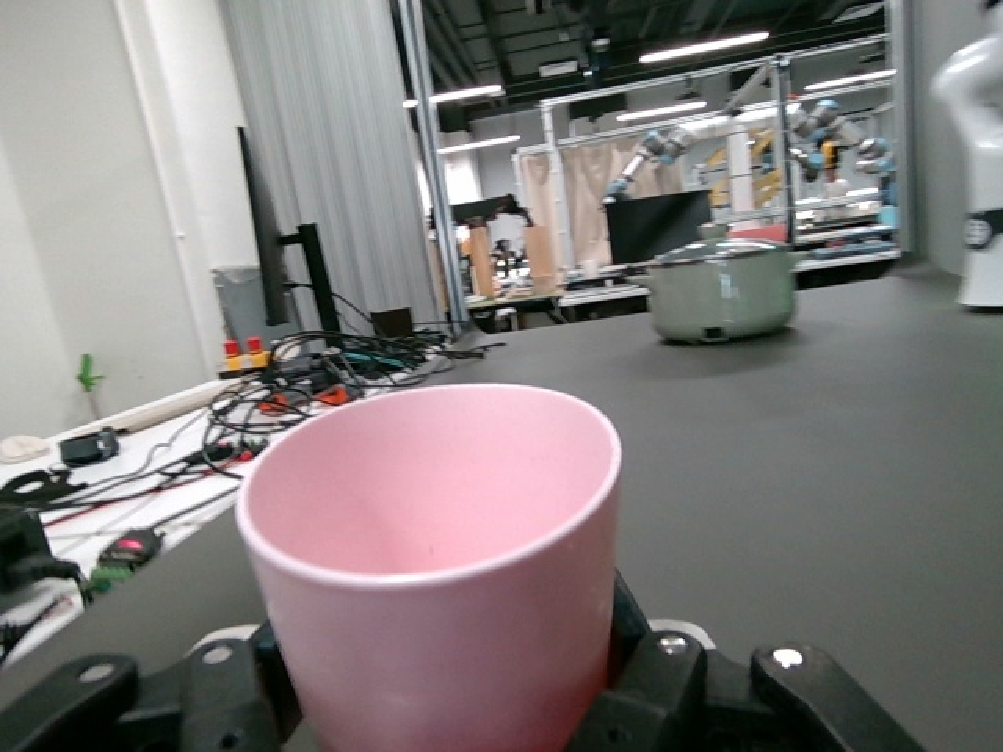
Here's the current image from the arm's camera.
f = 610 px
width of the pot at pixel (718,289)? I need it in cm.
Close to 23.3 cm.
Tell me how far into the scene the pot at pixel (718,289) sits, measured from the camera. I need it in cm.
Somewhere near 97.6 cm.
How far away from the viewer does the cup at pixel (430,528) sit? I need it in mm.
It's 147 mm away.
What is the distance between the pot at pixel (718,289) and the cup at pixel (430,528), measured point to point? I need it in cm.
That's roughly 92.3 cm.
